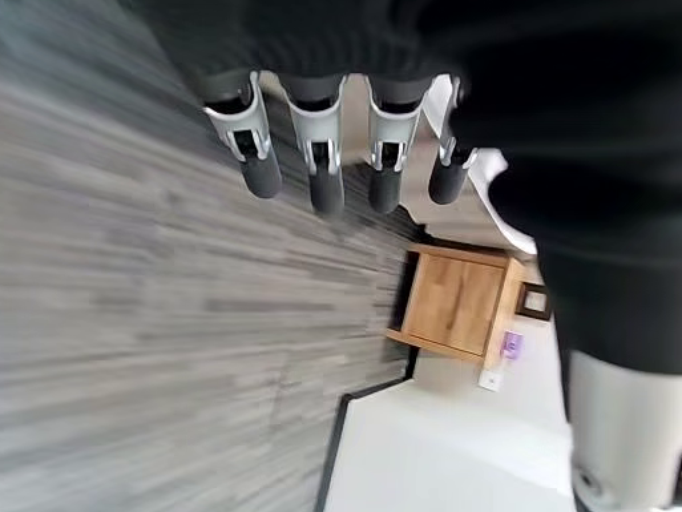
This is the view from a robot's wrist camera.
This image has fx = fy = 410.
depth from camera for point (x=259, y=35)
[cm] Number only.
7.2
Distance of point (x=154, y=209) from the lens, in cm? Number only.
69.9
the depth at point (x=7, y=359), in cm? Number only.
56.3
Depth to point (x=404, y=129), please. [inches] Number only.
5.6
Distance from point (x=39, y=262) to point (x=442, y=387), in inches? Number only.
57.9
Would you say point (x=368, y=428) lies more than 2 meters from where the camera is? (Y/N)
N
